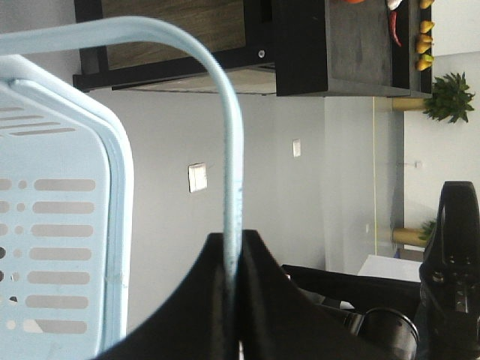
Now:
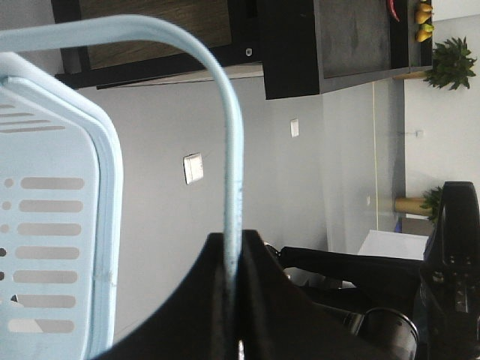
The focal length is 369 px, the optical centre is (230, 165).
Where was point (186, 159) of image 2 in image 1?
[191, 168]
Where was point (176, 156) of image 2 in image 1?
[182, 164]
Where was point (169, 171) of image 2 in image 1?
[174, 178]
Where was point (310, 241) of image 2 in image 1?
[309, 264]
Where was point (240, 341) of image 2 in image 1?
moved
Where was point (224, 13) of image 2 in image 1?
[240, 18]
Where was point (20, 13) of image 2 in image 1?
[45, 14]
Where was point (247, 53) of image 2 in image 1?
[260, 55]
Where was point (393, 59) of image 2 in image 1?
[394, 81]
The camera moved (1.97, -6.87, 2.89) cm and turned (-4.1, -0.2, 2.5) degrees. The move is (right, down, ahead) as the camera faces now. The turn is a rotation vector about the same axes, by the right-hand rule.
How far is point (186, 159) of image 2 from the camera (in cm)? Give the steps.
Match in image 1: (191, 168)
Lens distortion: small
Corrected for the turn = (191, 168) rotated by (4.1, 0.2, -2.5) degrees = (192, 143)
Shift in y = 143 − 159 = -16 px
Pixels from centre = 143 − 165 = -22 px
Depth = (focal length × move down − pixels from centre × move ahead) ÷ shift = (369 × (-6.87) − (-22) × 2.89) ÷ (-16) = (-2535.03 − (-63.58)) ÷ (-16) = -2471.45 ÷ (-16) = 154.5 cm
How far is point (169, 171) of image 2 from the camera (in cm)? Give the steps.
Match in image 1: (174, 178)
Lens distortion: small
Corrected for the turn = (174, 178) rotated by (4.1, 0.2, -2.5) degrees = (175, 154)
Shift in y = 154 − 171 = -17 px
Pixels from centre = 154 − 165 = -11 px
Depth = (focal length × move down − pixels from centre × move ahead) ÷ shift = (369 × (-6.87) − (-11) × 2.89) ÷ (-17) = (-2535.03 − (-31.79)) ÷ (-17) = -2503.24 ÷ (-17) = 147.2 cm
